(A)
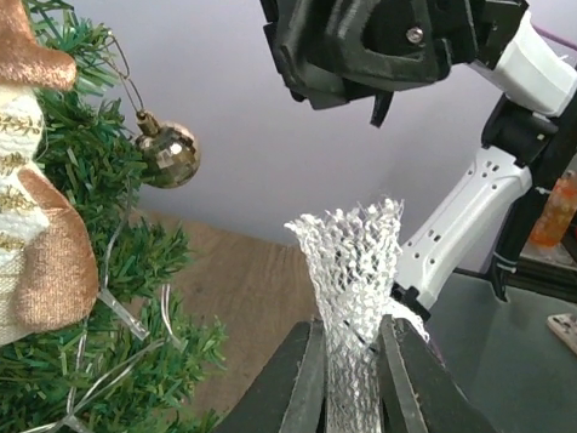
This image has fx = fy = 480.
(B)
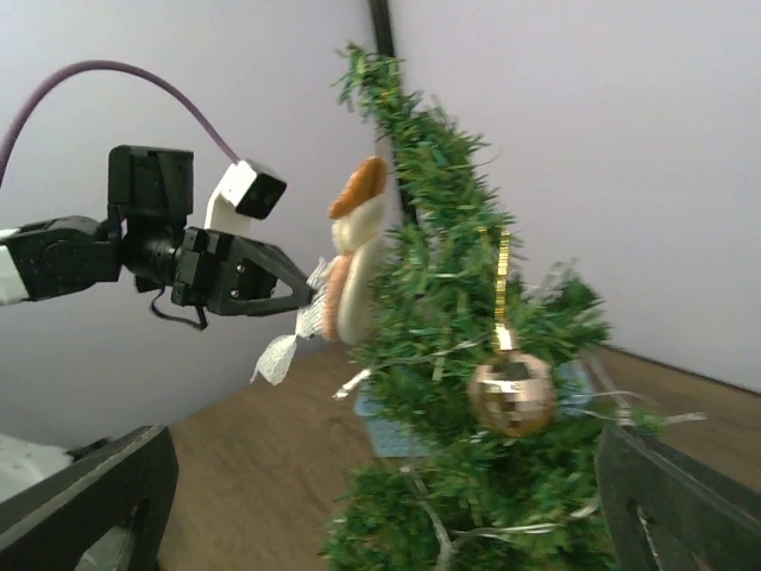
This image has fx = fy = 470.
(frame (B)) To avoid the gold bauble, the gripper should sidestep left.
